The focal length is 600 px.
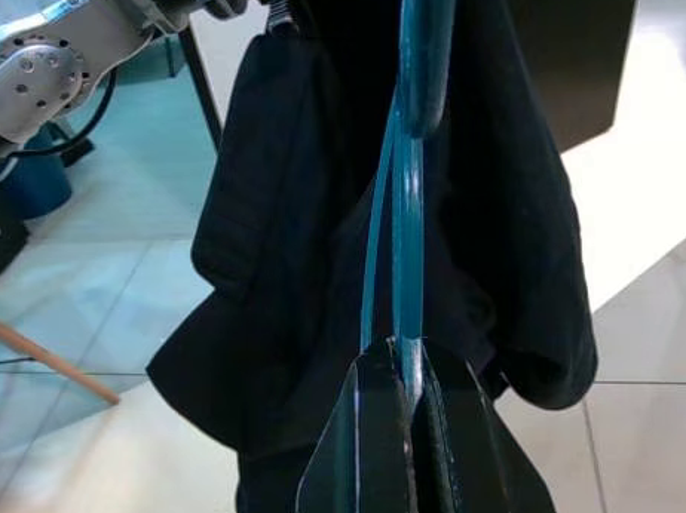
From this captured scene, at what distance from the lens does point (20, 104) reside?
0.28 metres

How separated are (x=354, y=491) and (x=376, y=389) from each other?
0.054 feet

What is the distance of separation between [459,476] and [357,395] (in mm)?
16

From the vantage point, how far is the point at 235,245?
293 mm

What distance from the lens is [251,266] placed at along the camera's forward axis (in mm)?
293

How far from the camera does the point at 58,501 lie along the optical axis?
1.03m

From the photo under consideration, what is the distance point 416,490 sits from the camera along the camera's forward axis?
6.9cm

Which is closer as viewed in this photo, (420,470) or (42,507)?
(420,470)

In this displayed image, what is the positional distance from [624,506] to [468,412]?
976 millimetres

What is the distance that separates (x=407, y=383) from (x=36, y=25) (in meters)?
0.26

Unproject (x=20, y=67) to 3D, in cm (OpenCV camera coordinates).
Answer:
(-14.4, -8.4, 27.2)

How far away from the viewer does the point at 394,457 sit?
0.07 m

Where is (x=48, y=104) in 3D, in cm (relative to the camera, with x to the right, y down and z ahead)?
(-13.9, -7.2, 28.8)

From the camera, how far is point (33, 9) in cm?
26.7

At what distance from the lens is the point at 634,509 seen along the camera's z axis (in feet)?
2.89

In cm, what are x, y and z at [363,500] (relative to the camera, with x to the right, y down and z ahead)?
(0.2, 2.6, 6.3)

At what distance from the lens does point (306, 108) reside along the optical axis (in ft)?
0.91
